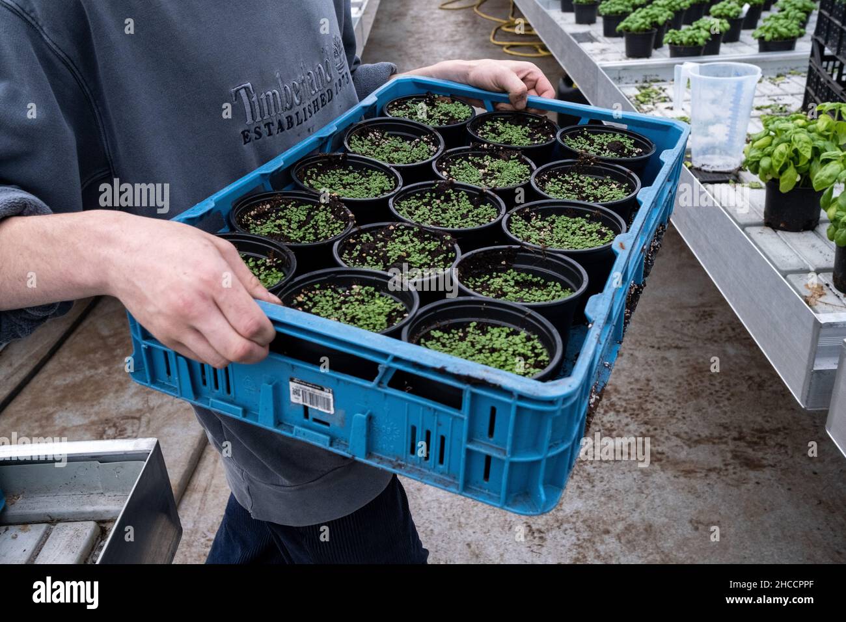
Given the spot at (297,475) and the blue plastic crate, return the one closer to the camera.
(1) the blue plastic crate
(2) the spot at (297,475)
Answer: 1
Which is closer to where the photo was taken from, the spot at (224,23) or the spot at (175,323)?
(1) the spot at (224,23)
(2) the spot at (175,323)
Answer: 2
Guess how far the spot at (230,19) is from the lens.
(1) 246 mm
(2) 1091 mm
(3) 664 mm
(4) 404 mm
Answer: 2
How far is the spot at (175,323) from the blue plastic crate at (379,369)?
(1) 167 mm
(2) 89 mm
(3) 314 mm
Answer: 1
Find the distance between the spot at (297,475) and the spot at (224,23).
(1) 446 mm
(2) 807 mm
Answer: 1
